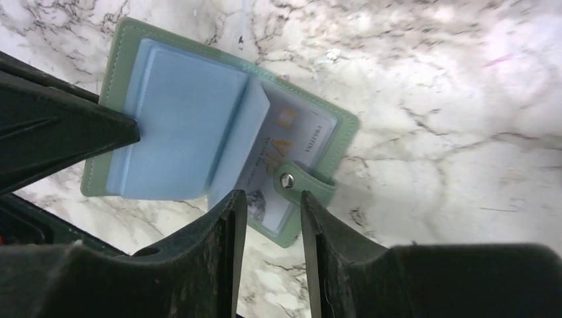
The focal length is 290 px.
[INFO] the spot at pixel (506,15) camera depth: 138 millimetres
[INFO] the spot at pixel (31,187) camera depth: 298 millimetres
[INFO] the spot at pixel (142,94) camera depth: 148 millimetres
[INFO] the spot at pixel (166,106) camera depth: 158 millimetres
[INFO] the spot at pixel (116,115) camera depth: 146 millimetres
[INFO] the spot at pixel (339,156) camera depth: 180 millimetres
